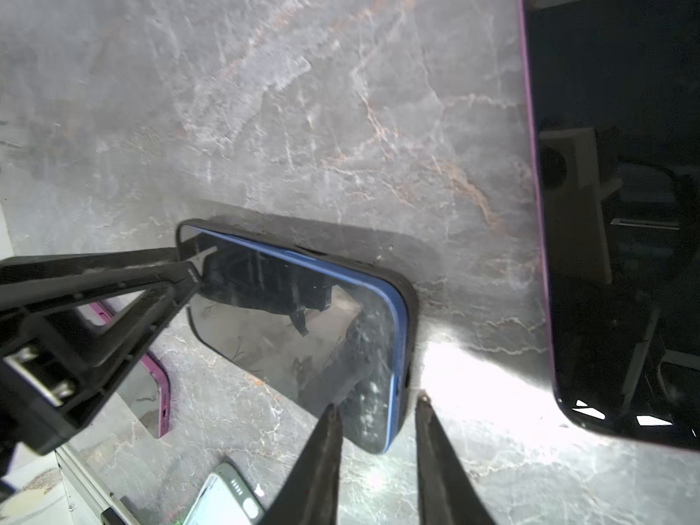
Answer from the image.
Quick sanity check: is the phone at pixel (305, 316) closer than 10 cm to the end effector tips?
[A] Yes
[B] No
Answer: A
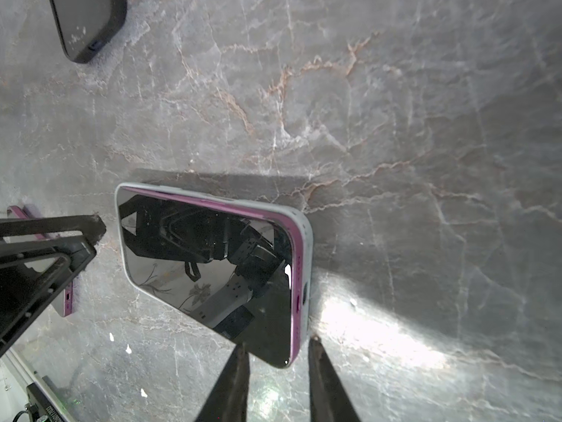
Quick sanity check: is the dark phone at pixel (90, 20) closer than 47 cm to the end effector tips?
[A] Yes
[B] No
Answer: A
